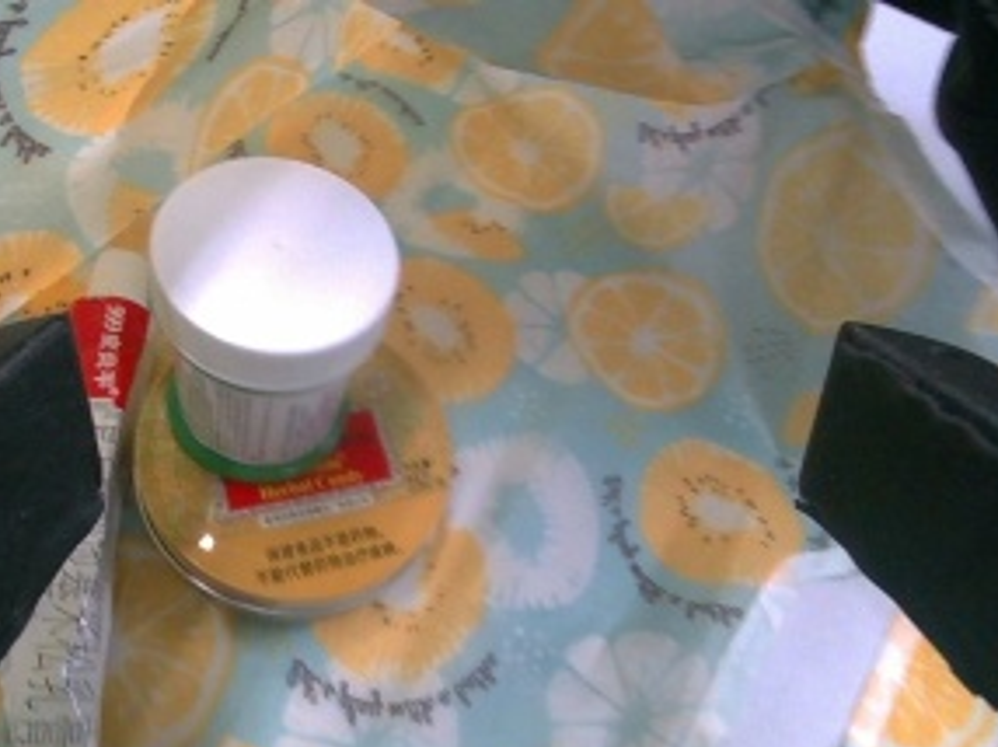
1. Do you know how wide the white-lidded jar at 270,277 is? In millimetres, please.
I'd put it at 38 mm.
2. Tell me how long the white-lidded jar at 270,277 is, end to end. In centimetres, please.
It's about 6.0 cm long.
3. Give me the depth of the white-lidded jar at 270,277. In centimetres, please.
Maybe 12.2 cm.
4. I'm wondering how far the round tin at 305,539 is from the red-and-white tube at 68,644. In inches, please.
Just about 2.1 in.
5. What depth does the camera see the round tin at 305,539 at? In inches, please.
Approximately 6.2 in.
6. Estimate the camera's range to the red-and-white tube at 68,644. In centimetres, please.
15.3 cm.
